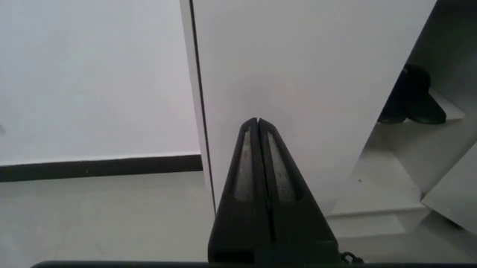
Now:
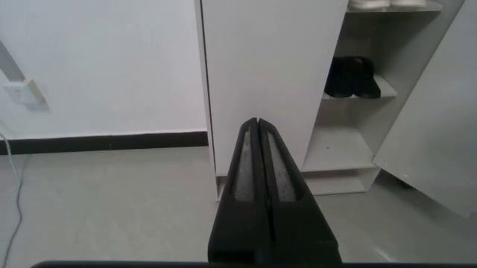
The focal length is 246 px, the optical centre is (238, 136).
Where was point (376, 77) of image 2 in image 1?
[432, 93]
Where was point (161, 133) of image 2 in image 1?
[147, 157]
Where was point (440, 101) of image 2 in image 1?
out of view
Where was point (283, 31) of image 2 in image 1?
[326, 28]
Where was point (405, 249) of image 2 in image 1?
out of view
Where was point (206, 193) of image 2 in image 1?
[203, 237]
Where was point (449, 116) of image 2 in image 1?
out of view
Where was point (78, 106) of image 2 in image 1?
[39, 126]
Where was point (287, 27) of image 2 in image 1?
[334, 21]
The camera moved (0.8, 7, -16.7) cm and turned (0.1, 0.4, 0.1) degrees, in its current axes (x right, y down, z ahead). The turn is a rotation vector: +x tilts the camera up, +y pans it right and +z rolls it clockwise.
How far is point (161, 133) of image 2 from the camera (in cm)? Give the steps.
Match in image 1: (147, 157)
Lens distortion: small
With the camera's turn undone = (147, 157) rotated by (-0.1, -0.4, -0.1) degrees = (145, 158)
Shift in y = 158 - 133 = 25 px
Pixels from centre = 158 - 136 = 22 px
Depth = (focal length · move down - pixels from centre · move ahead) / shift = (246 · 7 - 22 · (-16.7)) / 25 = (1722 - (-367.4)) / 25 = 2089.4 / 25 = 83.6 cm
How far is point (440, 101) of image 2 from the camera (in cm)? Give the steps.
Match in image 1: out of view, so can't triangulate
Depth ≈ 50.0 cm
